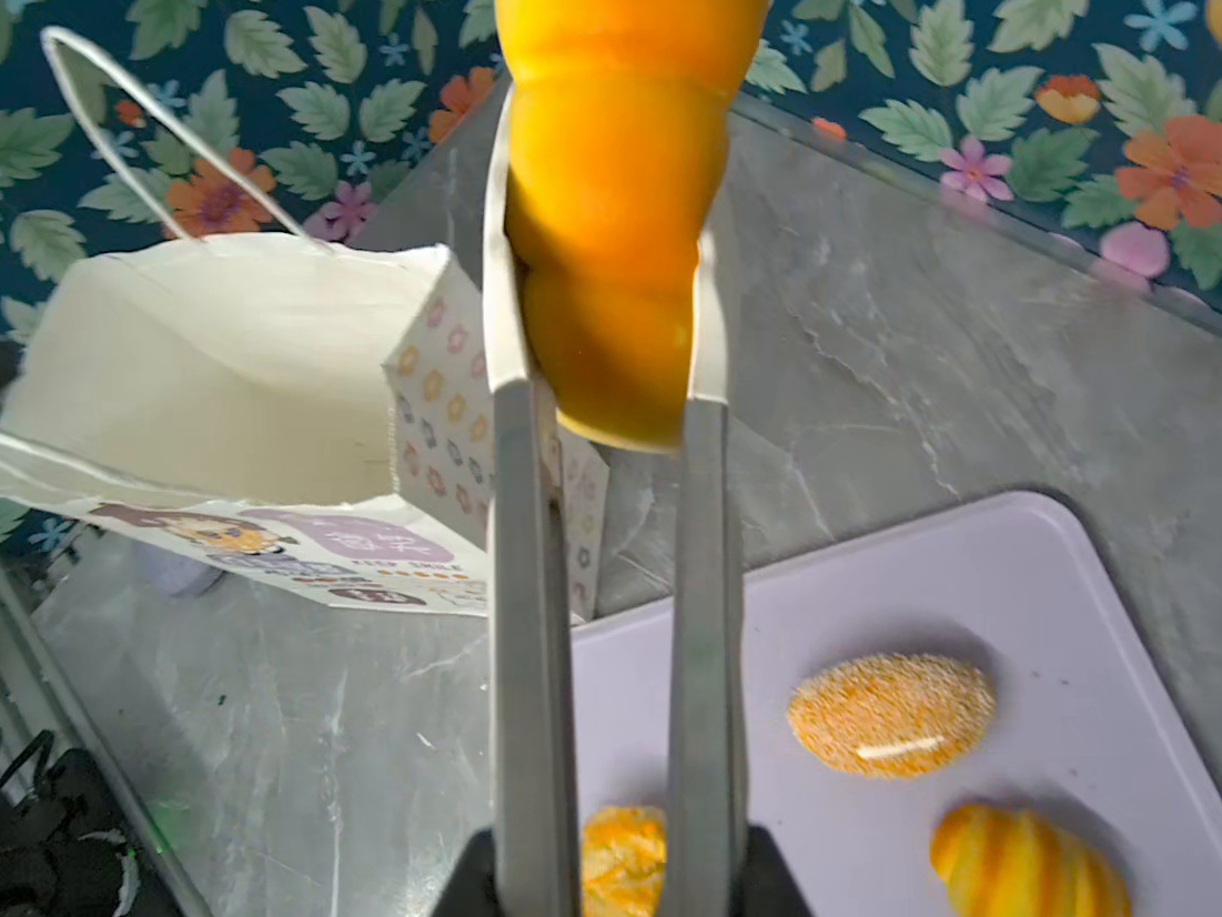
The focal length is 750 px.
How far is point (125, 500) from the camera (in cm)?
32.9
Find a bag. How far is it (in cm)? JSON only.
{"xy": [153, 423], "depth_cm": 39.6}
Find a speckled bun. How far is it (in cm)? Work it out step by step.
Location: (892, 715)
Opposite edges: (788, 716), (992, 716)
Size in the image = 992 − 788 = 204 px
Real size ≈ 10.9 cm
Depth = focal length × real size ÷ size in the image = 750 × 10.9 ÷ 204 = 40.1 cm
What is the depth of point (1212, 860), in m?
0.391
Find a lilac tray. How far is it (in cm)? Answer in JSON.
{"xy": [989, 585], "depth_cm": 46.5}
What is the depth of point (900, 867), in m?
0.422
